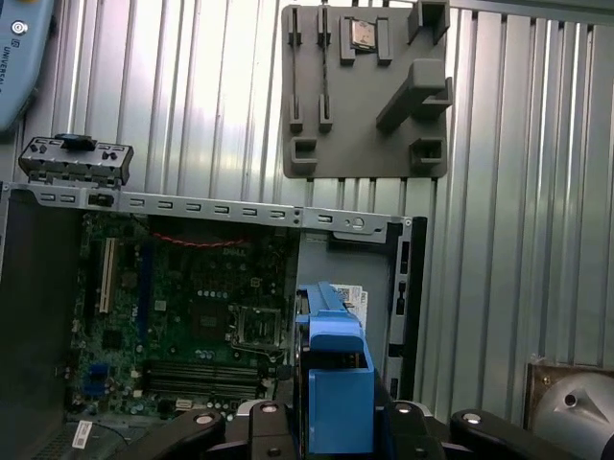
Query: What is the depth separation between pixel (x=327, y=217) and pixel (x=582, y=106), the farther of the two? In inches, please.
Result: It's 7.8 in deeper.
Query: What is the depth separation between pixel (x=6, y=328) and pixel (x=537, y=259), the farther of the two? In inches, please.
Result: It's 7.1 in deeper.
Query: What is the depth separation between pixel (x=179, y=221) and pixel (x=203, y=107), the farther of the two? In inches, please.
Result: It's 6.5 in deeper.
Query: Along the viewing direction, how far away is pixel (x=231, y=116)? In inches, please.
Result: Its depth is about 18.7 in.
